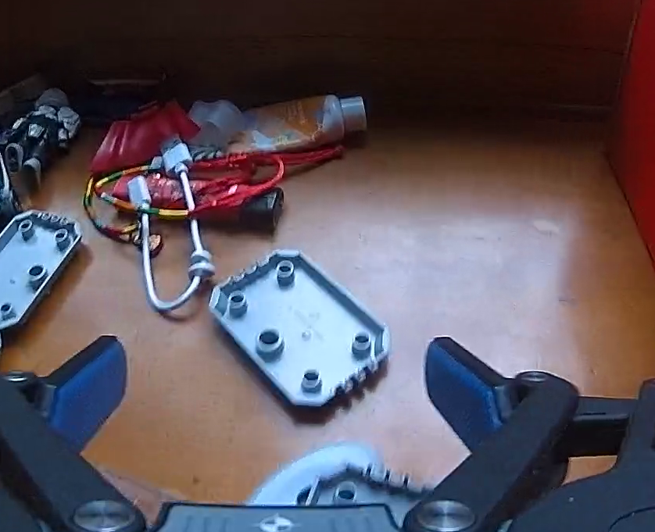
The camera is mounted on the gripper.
**which is nearer, the single grey plate seen at (298, 337) or the white disc seen at (326, 468)
(a) the single grey plate (b) the white disc**
(b)

**Range to the point at (586, 335)?
(a) 0.15 m (b) 0.22 m**
(b)

**distance the white disc seen at (326, 468) and the single grey plate seen at (298, 337)
(a) 0.25 m (b) 0.12 m (c) 0.05 m**
(c)

**The point at (204, 308): less than 0.4 m from camera?
(a) Yes (b) No**
(a)

**which is nearer, the point at (22, 316) or the point at (86, 91)
(a) the point at (22, 316) (b) the point at (86, 91)**
(a)

**Report the point-to-point distance between the point at (82, 405) and the point at (204, 308).
(a) 0.07 m (b) 0.13 m (c) 0.27 m (d) 0.54 m**
(b)

